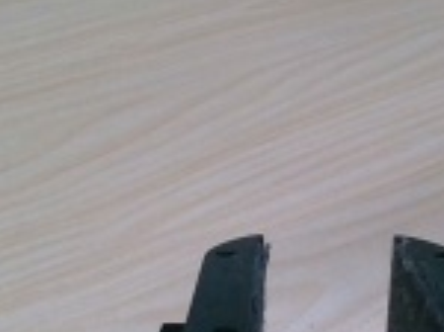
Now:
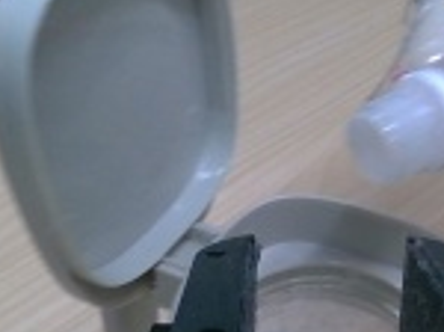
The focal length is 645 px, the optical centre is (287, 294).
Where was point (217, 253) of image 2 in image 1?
on the gripper
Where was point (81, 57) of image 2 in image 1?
out of view
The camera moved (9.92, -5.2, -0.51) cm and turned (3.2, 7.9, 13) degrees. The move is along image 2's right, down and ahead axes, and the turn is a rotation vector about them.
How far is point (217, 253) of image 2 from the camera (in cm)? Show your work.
Same point in image 1: it moves with the camera, so can't triangulate
Depth ≈ 11.1 cm
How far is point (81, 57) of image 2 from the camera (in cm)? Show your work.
Same point in image 1: out of view, so can't triangulate
Depth ≈ 13.2 cm
